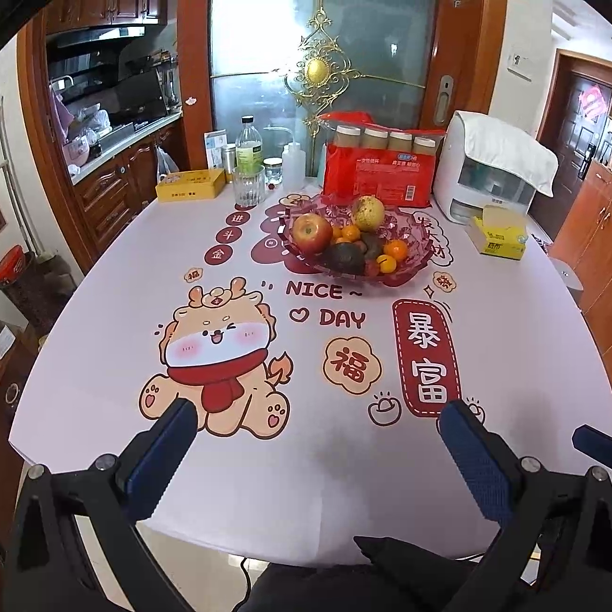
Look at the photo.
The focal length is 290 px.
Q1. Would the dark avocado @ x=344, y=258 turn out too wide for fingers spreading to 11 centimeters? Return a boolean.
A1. false

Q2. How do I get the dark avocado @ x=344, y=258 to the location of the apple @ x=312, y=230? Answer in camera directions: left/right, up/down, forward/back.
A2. 4.8 centimeters to the left / 5.1 centimeters up / 2.3 centimeters forward

